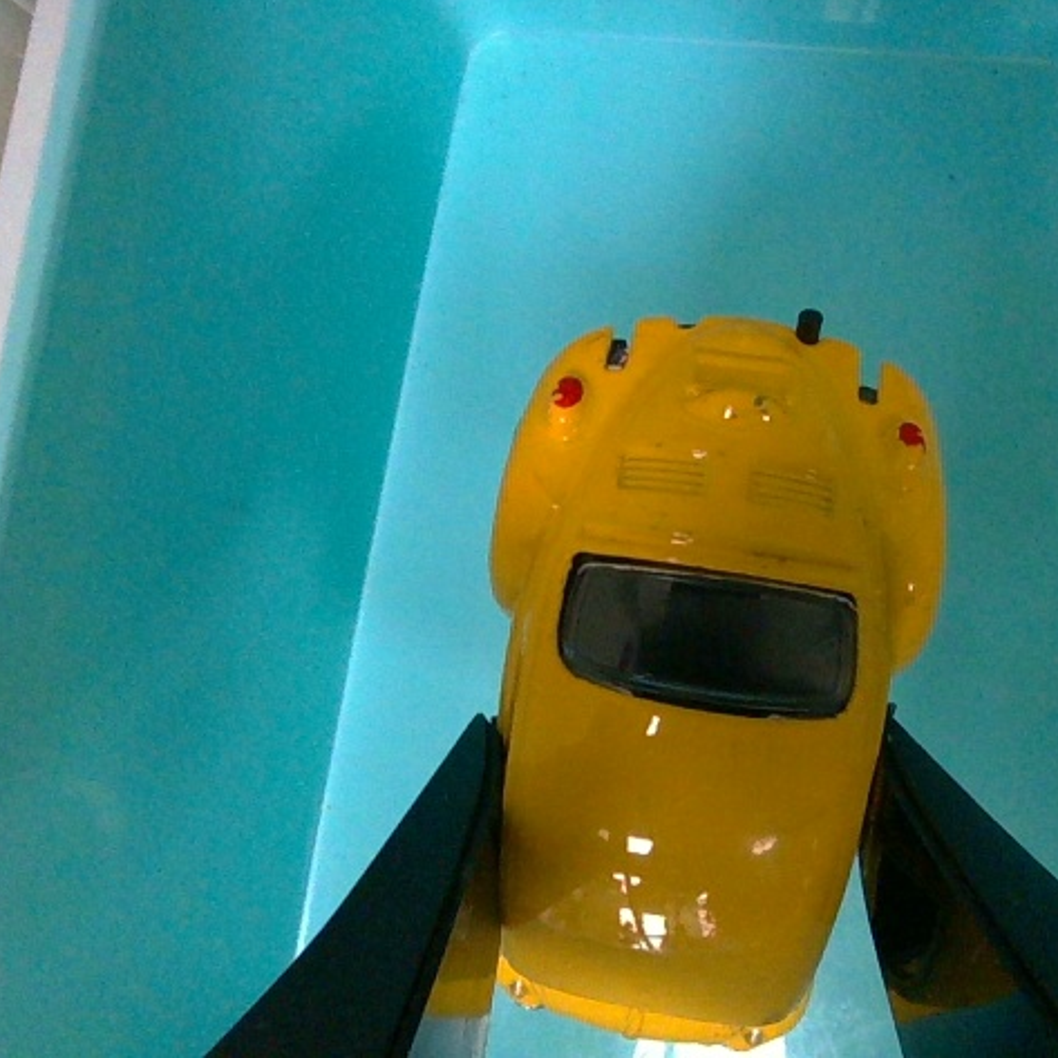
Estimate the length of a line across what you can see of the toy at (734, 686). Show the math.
True span ≈ 3.5 cm
Opposite edges: (508, 641), (883, 716)
Span in the image = √((883 - 508)² + (716 - 641)²) = 382 px
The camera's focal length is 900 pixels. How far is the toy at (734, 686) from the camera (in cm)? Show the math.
Depth = focal length · true span / span in the image = 900 · 3.5 / 382 = 8.2 cm
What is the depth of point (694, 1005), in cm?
8.3
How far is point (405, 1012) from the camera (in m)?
0.06
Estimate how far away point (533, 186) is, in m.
0.21
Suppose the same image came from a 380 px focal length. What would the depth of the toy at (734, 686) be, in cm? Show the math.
Depth = focal length · true span / span in the image = 380 · 3.5 / 382 = 3.5 cm
